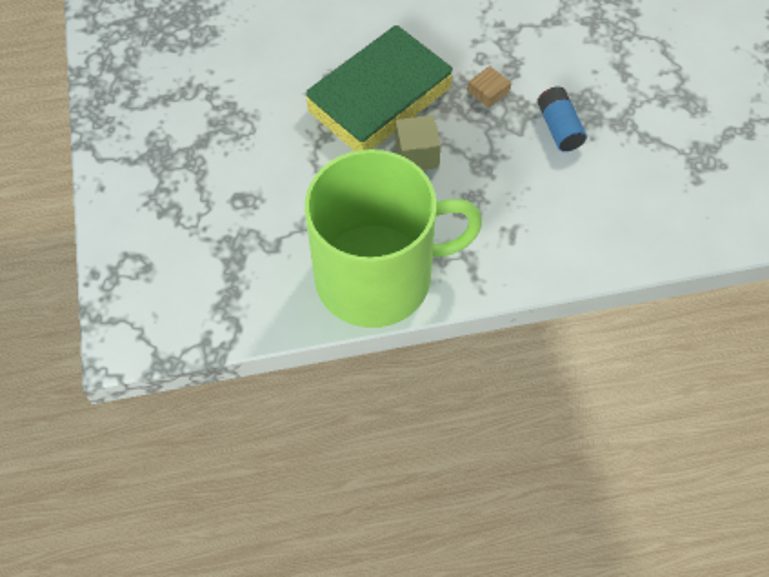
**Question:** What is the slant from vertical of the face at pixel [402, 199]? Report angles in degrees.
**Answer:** 0

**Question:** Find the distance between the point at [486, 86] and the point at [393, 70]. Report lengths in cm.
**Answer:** 8.1

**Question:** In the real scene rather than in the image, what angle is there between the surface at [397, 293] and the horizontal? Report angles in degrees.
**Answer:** 90

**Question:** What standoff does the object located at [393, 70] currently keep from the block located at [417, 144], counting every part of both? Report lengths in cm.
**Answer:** 0.7

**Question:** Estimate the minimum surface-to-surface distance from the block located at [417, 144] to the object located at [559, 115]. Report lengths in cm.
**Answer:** 9.4

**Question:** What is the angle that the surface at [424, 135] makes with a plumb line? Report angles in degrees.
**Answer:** 90

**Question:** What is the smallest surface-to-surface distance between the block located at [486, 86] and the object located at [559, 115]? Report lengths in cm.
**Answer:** 2.8

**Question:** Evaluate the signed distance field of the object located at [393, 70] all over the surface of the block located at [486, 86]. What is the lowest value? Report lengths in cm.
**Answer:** 1.5

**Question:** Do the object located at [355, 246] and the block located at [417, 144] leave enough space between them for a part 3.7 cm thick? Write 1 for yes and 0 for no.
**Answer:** 1

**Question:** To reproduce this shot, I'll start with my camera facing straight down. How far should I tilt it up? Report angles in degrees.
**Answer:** 27

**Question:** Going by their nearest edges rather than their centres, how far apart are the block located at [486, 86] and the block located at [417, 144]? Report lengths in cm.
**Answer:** 5.7

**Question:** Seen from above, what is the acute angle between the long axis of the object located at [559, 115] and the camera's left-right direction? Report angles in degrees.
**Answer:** 74

